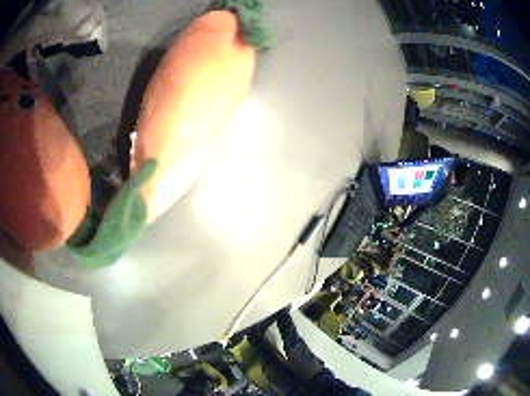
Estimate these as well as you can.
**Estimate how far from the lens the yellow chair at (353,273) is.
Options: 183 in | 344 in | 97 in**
97 in

